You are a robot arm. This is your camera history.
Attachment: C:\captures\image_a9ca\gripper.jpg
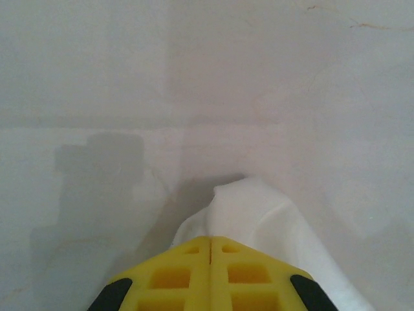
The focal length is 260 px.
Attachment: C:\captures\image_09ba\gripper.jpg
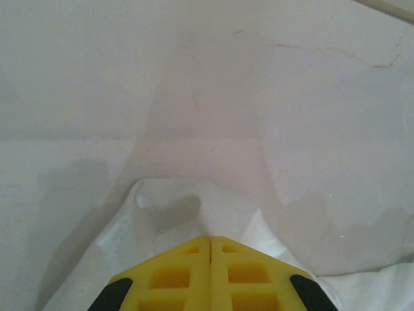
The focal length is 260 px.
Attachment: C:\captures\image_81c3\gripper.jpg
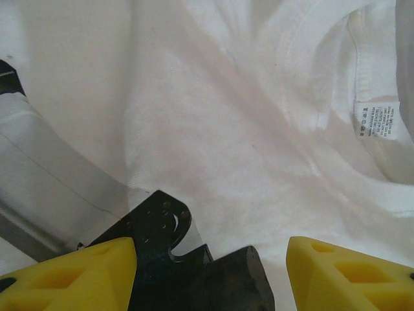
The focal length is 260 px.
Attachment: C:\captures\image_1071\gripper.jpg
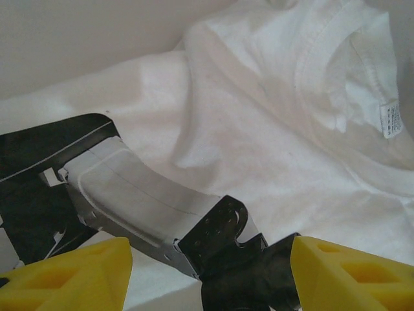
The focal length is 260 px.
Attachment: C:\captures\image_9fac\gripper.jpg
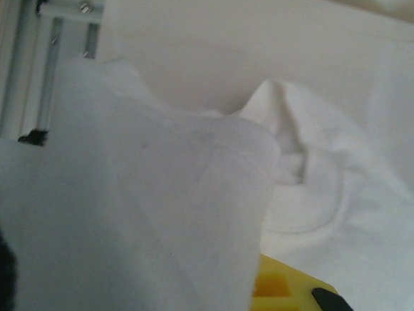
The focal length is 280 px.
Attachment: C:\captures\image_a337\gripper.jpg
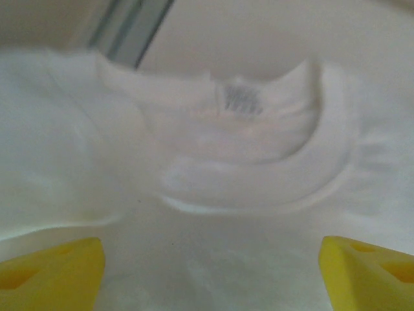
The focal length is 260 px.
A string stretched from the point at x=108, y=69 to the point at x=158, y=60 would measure 50 mm.
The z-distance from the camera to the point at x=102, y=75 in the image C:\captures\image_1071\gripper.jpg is 159 mm.
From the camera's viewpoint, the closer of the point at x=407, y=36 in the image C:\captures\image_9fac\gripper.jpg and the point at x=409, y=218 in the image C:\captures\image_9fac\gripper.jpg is the point at x=409, y=218 in the image C:\captures\image_9fac\gripper.jpg.
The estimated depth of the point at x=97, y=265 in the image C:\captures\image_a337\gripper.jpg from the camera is 93 mm.
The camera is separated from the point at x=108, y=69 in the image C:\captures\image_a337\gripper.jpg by 191 mm.
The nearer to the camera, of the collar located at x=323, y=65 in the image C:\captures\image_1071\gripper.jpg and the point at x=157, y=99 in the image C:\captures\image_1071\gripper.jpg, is the point at x=157, y=99 in the image C:\captures\image_1071\gripper.jpg.
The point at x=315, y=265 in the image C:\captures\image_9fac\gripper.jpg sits 226 mm from the camera.
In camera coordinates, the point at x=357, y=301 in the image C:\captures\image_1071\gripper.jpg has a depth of 55 mm.
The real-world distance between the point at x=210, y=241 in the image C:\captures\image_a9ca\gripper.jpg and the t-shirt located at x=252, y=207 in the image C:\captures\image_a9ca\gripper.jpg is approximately 36 mm.
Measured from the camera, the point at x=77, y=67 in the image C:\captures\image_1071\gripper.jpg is 155 mm away.
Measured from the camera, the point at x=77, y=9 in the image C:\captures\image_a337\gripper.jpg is 245 mm away.
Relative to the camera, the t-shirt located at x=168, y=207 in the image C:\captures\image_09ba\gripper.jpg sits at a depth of 154 mm.
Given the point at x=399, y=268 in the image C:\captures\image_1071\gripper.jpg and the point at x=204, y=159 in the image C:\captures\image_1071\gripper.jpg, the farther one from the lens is the point at x=204, y=159 in the image C:\captures\image_1071\gripper.jpg.
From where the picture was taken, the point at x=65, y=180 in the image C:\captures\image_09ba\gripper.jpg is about 134 mm away.
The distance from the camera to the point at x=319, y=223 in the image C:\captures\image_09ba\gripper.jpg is 216 mm.
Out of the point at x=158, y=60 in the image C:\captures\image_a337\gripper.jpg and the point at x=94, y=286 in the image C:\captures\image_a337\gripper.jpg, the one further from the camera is the point at x=158, y=60 in the image C:\captures\image_a337\gripper.jpg.
